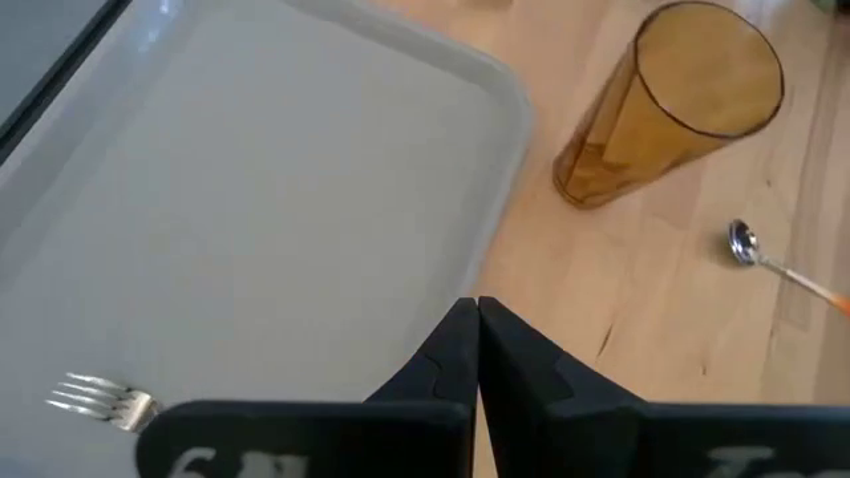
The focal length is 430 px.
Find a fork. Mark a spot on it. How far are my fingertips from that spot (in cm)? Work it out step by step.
Where the fingertips would meet: pixel (468, 319), depth ≈ 11.0 cm
Fork: pixel (108, 400), depth ≈ 29.9 cm
Forward = object depth - fingertip depth = 29.9 - 11.0 = 18.9 cm
Right of the fingertips ≈ -23.6 cm
Down from the fingertips ≈ 9.1 cm
Total distance = √(forward² + right² + down²) = √(18.9² + (-23.6)² + 9.1²) = 31.6 cm
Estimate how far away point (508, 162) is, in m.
0.38
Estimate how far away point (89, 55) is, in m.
0.35
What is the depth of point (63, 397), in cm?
29.6
